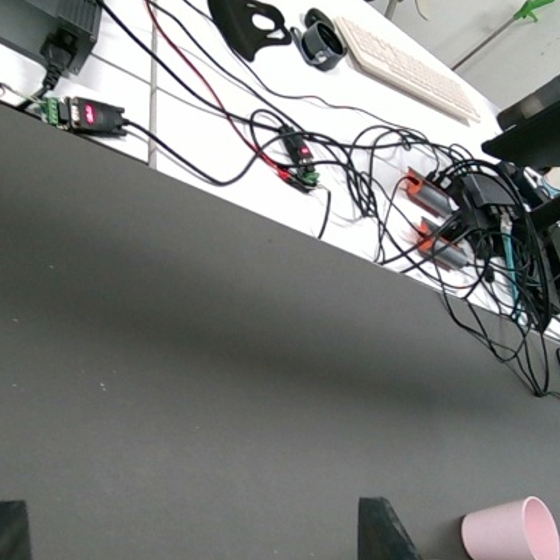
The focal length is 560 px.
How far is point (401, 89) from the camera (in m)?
1.088
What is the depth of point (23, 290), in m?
0.448
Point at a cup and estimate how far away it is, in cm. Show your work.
Location: (512, 533)
Endpoints: (462, 533), (557, 533)
Span in pixels = 557 - 462 = 95 px
Actual span ≈ 10.6 cm
Distance = focal length × actual span / span in pixels = 560 × 10.6 / 95 = 62.5 cm
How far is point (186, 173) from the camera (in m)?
0.627
